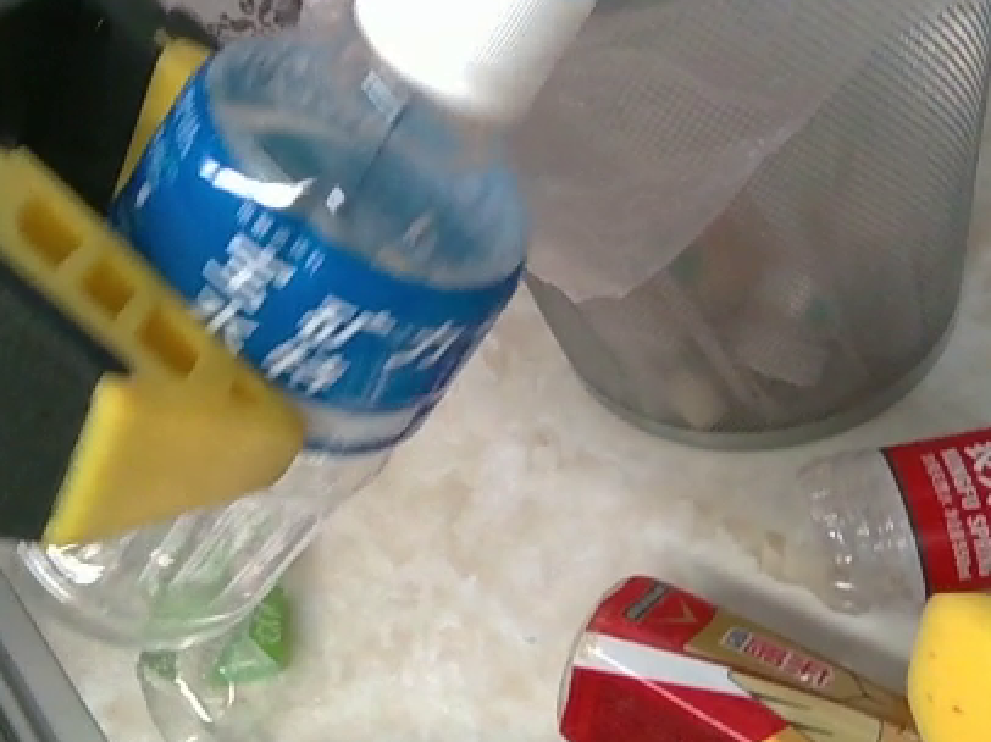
Prompt: Would the fingertips go beyond being level with the red-and-gold container at (733, 711) if the gripper moved 8 centimeters the way it points?
Response: no

Prompt: In the wrist camera image, does the red-and-gold container at (733, 711) need to be moved right or left to be at the blue-labelled bottle at (311, 284)?
Response: left

Prompt: Answer farther or closer: relative to the camera, which way must the blue-labelled bottle at (311, 284) move to reach the bin at (809, 172)?
Response: farther

